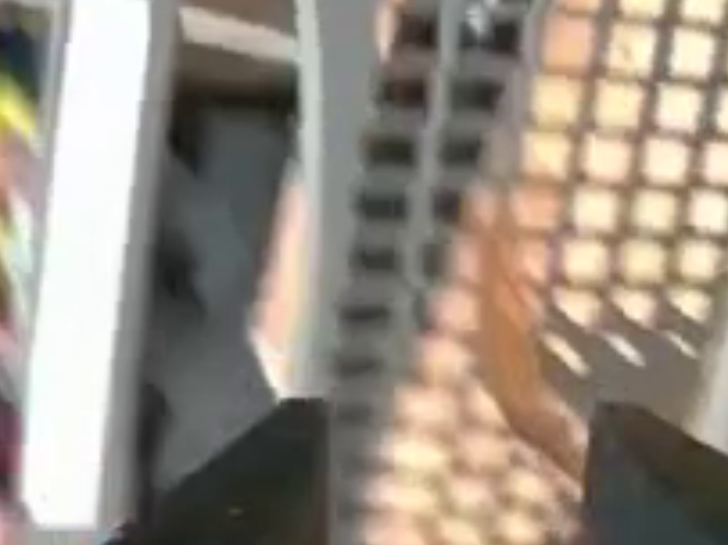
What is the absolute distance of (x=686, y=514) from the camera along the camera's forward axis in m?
0.083

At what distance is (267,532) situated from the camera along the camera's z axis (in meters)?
0.080

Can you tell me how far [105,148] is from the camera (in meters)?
0.210

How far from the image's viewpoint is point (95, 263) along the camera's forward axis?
0.714ft

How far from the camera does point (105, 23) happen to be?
203mm

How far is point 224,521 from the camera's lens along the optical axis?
8.0 cm

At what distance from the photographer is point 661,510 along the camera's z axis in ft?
0.287

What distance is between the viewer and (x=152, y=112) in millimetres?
208

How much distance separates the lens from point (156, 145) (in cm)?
21.1
